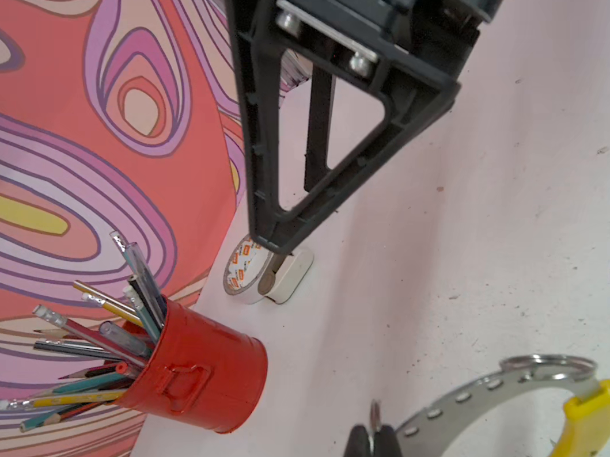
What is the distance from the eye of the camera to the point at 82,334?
12.12 inches

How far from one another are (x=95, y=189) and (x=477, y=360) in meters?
0.529

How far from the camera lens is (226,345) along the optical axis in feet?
1.270

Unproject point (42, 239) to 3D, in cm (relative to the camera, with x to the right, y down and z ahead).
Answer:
(-31.3, 1.2, 53.6)

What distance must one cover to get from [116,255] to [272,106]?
0.525 metres

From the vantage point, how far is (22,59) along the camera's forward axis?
0.549 m

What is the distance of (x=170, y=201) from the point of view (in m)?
0.638

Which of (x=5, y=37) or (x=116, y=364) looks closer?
(x=116, y=364)

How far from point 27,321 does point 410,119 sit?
0.553 m

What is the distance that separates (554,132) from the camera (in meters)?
0.295

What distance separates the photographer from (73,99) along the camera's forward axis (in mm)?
577

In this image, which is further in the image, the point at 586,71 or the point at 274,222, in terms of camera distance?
the point at 586,71

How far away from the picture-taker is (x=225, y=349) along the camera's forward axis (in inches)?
15.04

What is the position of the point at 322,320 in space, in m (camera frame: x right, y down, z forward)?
(0.020, 0.085, 0.386)

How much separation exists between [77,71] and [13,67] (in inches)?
2.61

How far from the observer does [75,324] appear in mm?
307

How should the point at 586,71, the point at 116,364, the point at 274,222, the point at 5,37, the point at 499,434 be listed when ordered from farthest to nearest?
the point at 5,37
the point at 116,364
the point at 586,71
the point at 499,434
the point at 274,222

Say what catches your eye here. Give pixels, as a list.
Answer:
- keyring [473,394]
